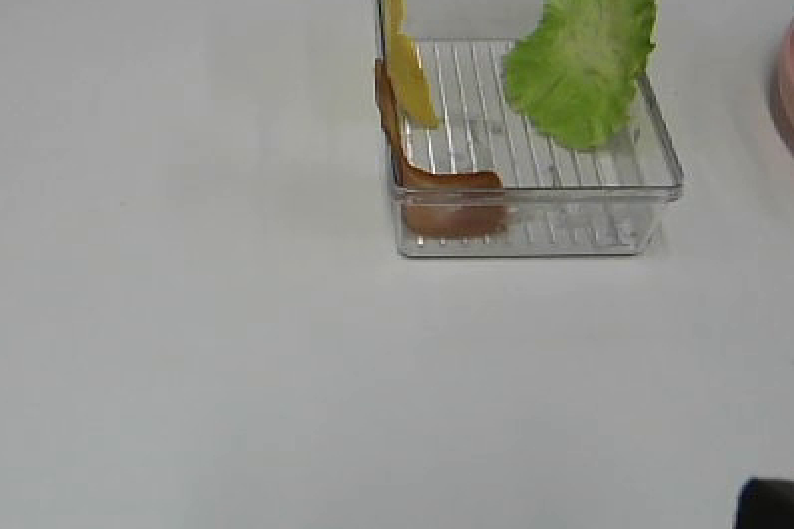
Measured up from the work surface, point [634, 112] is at 2.9 cm.
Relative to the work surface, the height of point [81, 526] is 0.0 cm.
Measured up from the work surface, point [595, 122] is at 2.1 cm.
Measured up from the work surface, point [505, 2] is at 2.1 cm.
